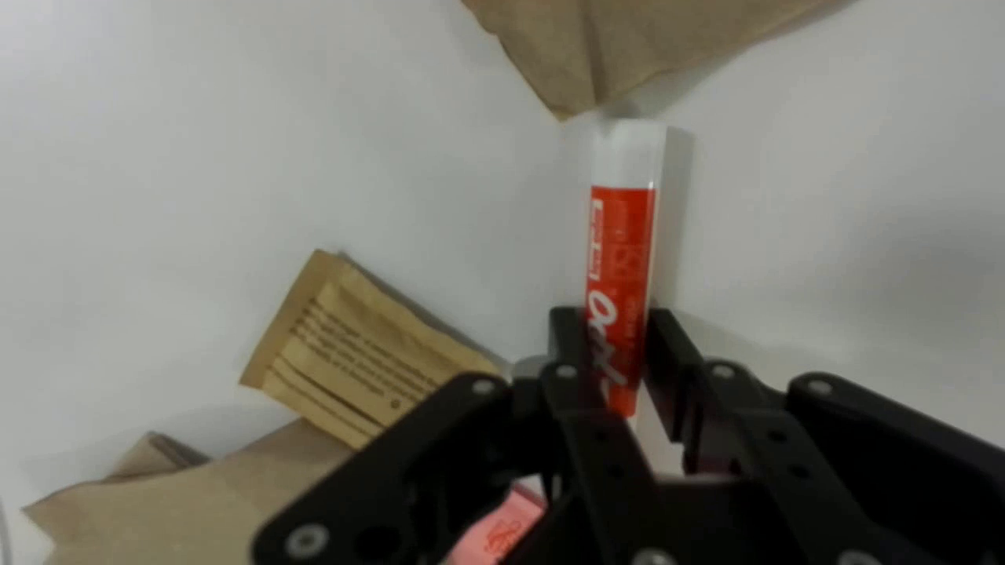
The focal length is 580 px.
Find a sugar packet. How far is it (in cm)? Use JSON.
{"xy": [353, 353], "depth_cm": 16.6}
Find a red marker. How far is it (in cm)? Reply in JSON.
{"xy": [619, 235], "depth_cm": 15.1}
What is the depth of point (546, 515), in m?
0.09
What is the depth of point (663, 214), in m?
0.17
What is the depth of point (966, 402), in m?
0.19
